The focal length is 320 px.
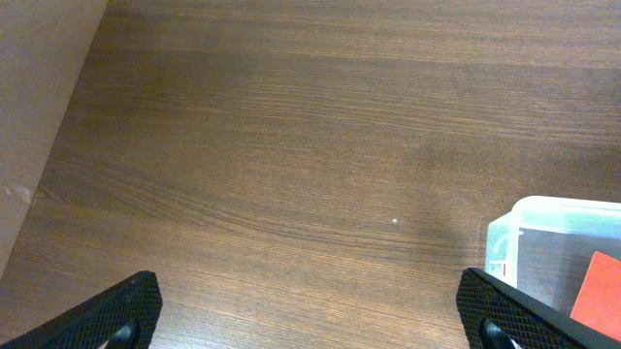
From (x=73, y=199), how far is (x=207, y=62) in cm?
30.4

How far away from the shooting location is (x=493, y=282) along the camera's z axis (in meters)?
0.081

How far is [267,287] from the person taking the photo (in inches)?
15.70

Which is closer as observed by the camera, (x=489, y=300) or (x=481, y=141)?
(x=489, y=300)

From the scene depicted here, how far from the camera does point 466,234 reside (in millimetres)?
371

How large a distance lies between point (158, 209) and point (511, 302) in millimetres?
471

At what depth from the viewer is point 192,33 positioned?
537mm

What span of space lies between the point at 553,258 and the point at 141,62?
66.3cm

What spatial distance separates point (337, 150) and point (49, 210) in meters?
0.466

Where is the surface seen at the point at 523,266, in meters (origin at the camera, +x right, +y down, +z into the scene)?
(0.238, 0.102, 0.350)

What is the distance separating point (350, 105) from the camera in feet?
1.458

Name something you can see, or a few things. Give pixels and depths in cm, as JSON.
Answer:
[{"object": "pale wall", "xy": [39, 108], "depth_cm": 51.0}]

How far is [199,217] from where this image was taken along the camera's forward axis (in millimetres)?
442

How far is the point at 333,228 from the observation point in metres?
0.403

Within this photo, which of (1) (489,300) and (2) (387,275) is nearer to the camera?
(1) (489,300)

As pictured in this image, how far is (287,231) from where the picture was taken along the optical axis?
0.413 metres

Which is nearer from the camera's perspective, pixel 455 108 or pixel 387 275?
pixel 387 275

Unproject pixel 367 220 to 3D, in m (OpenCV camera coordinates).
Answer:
(0.070, 0.057, 0.397)
